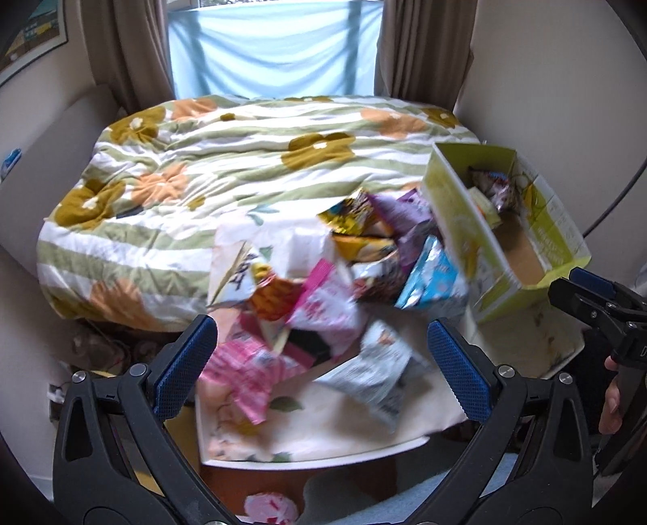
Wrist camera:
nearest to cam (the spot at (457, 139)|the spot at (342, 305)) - the spot at (342, 305)
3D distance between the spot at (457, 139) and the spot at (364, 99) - 0.53 m
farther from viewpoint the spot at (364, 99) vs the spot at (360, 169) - the spot at (364, 99)
